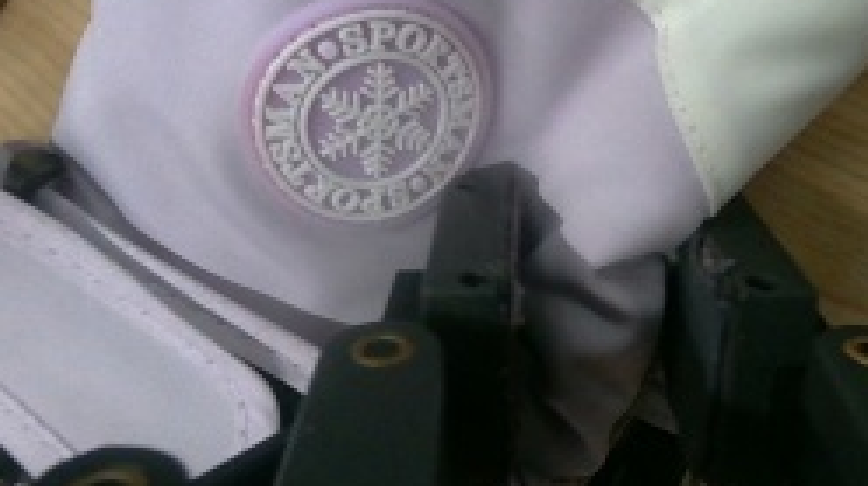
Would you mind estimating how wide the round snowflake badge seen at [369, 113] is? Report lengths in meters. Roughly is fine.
about 0.03 m
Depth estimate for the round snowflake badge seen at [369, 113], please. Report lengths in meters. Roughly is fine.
about 0.09 m
